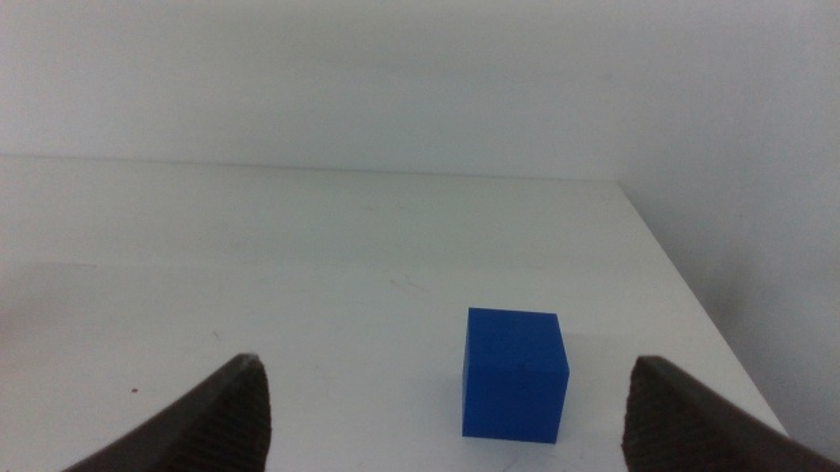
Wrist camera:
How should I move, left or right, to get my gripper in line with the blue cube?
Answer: Going by the photo, right.
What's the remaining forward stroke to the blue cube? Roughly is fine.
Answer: About 6 in.
